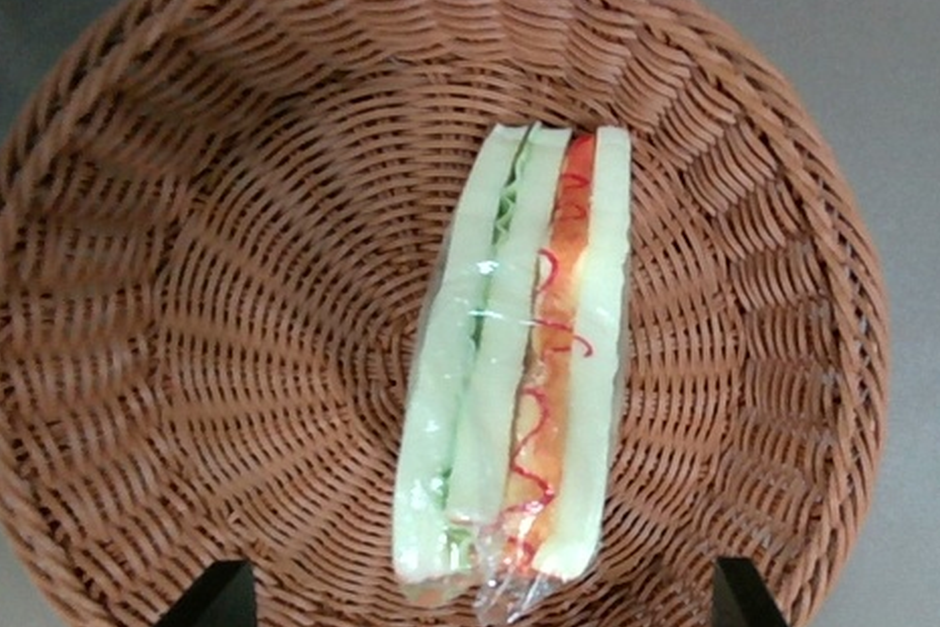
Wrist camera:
By how much should the gripper move forward to bring its tips level with the reddish-brown basket at pixel (138, 227) in mm?
Answer:
about 119 millimeters
How far do I shift left or right to line up with the reddish-brown basket at pixel (138, 227) in mm?
Answer:
left 142 millimeters
Does the extended centerline of the gripper come within 20 millimeters of the sandwich at pixel (522, 361)? Return a boolean.
Answer:
false
For the gripper to line up with the reddish-brown basket at pixel (138, 227), what vertical move in the gripper frame is needed in mm?
Answer:
up 66 millimeters
